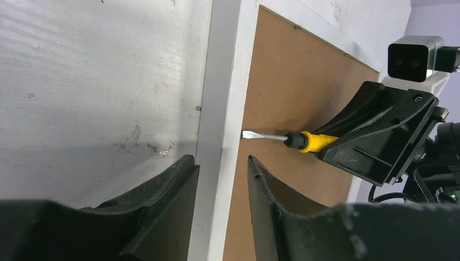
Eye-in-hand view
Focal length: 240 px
the brown board at (307, 79) distance (gripper tips): 0.144 metres
tool tip to the screwdriver at (308, 142) along axis: 0.047 metres
the screwdriver at (308, 142) left or right of hand: right
